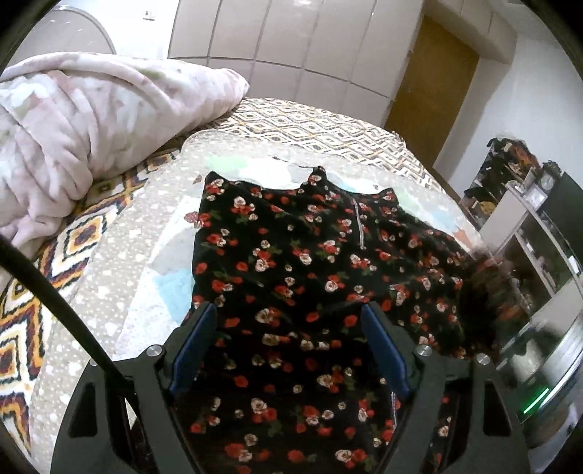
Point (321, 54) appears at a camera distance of 141.5 cm.
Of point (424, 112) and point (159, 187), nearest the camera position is point (159, 187).
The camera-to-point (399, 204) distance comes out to 48.7 cm.
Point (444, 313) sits 22.9 cm from the camera.
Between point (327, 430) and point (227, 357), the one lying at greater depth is point (227, 357).
